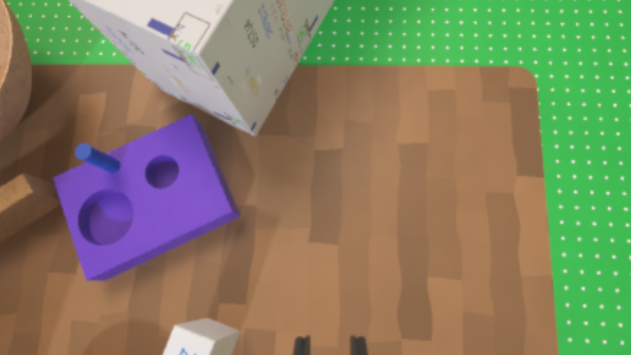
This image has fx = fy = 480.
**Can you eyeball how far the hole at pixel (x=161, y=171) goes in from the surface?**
0.019 m

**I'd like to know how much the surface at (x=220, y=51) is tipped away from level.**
90°

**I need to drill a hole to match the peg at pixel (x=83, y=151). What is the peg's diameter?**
0.011 m

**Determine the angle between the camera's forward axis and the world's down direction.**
13°

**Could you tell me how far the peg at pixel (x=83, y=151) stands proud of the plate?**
0.042 m

